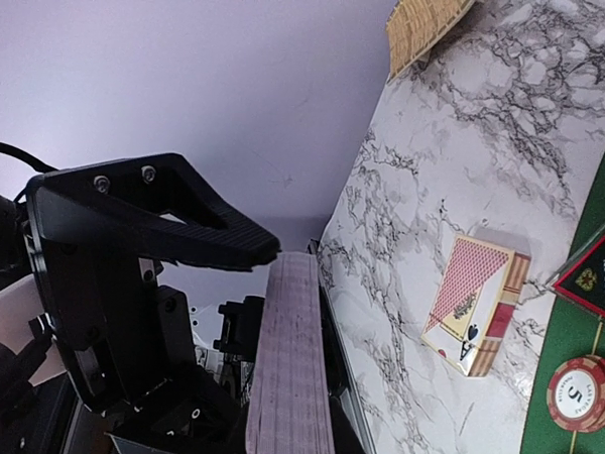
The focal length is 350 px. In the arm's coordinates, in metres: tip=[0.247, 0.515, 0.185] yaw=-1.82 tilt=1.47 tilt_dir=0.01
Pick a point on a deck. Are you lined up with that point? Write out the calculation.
Deck: pixel (292, 384)
Where the gripper would land if lowered vertically: (562, 408)
Offset right in the image ~ 0.032 m (measured in the arm's xy plane; from this camera angle, the point appears left of the landing spot)
Offset up in the image ~ -0.005 m (measured in the arm's xy plane; from this camera angle, the point appears above the landing spot)
Image right, in the arm's axes = (cos(yaw), sin(yaw)) = (cos(-1.82), sin(-1.82)) = (-0.247, -0.969)
Image up, in the arm's axes = (-sin(yaw), cos(yaw)) = (0.969, -0.247)
Move = offset right * image right + offset up * image up = 0.032 * (-0.247, -0.969) + (-0.005) * (0.969, -0.247) = (-0.013, -0.030) m
Target = tip + move = (0.247, 0.515) + (-0.013, -0.030) = (0.234, 0.485) m
Distance to move = sqrt((-0.013)**2 + (-0.030)**2) = 0.033 m
Lined up (within 0.02 m)? 0.033 >= 0.02, so no
